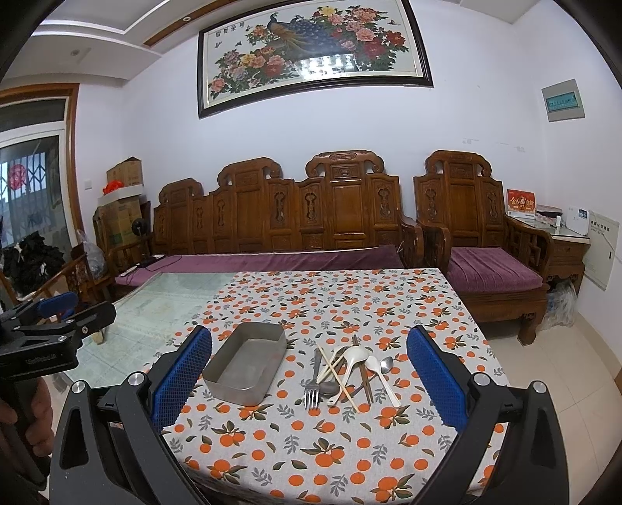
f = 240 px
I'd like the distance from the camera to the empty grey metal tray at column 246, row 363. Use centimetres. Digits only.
49.6
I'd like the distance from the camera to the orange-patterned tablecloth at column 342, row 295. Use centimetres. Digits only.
75.9
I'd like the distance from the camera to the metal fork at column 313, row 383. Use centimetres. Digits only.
41.8
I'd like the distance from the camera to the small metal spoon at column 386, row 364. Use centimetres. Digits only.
43.6
